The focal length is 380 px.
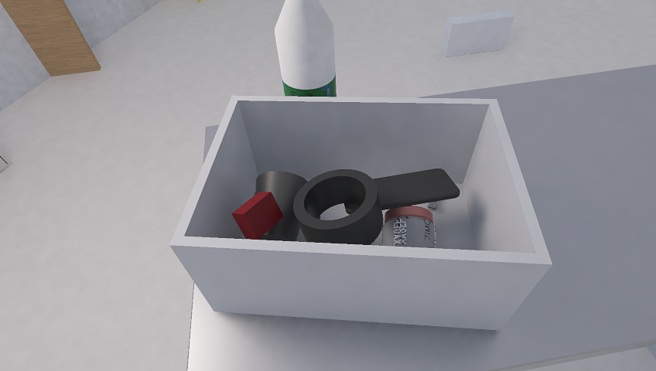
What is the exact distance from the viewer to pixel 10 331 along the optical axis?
144.2 centimetres

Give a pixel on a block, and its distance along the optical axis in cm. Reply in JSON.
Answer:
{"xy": [257, 215], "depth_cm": 44.8}

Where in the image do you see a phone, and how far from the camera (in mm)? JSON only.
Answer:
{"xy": [412, 189], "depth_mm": 517}

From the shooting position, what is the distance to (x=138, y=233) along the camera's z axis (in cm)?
171.5

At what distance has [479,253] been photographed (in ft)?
1.220

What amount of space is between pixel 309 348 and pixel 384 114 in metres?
0.336

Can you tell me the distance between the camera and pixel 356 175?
473mm

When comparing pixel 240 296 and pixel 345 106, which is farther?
pixel 345 106

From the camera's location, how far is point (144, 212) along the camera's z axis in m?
1.796

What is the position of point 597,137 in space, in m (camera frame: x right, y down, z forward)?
(0.505, -0.089, 0.711)

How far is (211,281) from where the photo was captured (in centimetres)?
45.3

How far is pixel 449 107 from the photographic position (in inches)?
20.98

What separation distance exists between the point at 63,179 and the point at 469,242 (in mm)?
2107

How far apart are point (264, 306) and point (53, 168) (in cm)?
207.4

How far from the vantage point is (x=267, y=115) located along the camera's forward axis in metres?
0.573

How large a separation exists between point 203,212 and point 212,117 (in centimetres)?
192.0

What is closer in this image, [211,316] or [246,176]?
[211,316]

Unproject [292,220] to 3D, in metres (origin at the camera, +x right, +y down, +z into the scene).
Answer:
(-0.047, 0.046, 0.501)

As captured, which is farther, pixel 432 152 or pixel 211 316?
pixel 432 152
